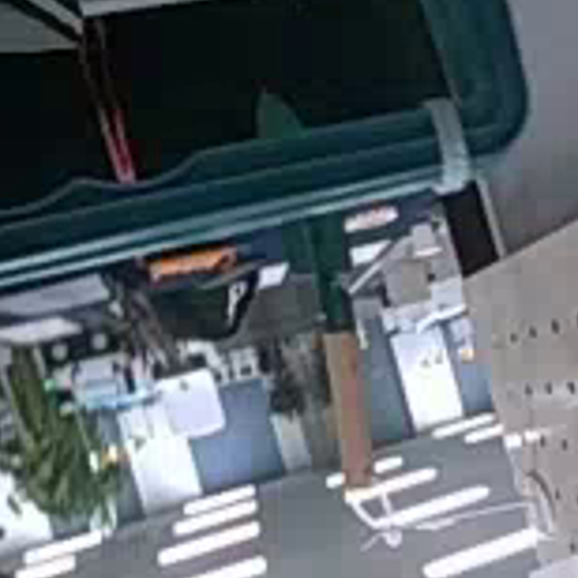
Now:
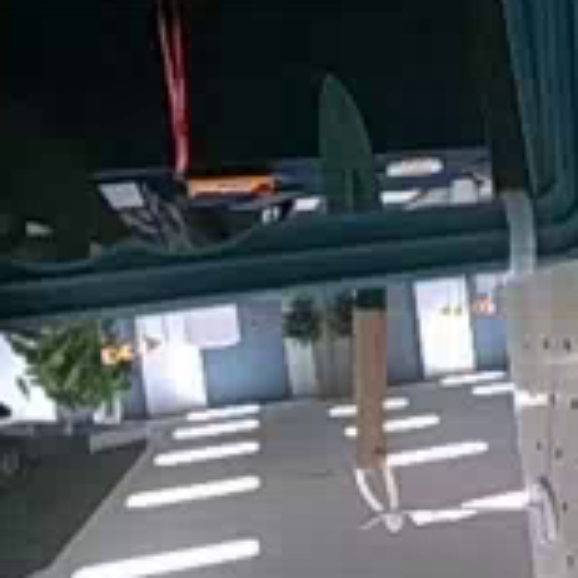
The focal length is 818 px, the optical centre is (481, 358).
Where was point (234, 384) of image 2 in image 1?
[227, 469]
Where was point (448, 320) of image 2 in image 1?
[430, 372]
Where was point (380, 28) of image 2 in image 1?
[317, 89]
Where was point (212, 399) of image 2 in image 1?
[206, 488]
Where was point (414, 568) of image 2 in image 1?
out of view
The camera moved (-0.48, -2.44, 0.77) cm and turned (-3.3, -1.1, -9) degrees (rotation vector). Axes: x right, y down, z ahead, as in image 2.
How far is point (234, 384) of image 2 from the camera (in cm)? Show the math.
Match in image 1: (227, 469)
Lens distortion: small
With the camera's turn undone = (227, 469) rotated by (3.3, 1.1, 9) degrees = (235, 382)
Parallax in y = 382 - 384 = -2 px, too small to triangulate
Estimated depth ≈ 606.8 cm
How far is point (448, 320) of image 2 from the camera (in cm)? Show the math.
Match in image 1: (430, 372)
Lens distortion: small
With the camera's turn undone = (430, 372) rotated by (3.3, 1.1, 9) degrees = (448, 318)
Parallax in y = 318 - 320 = -2 px, too small to triangulate
Estimated depth ≈ 614.7 cm
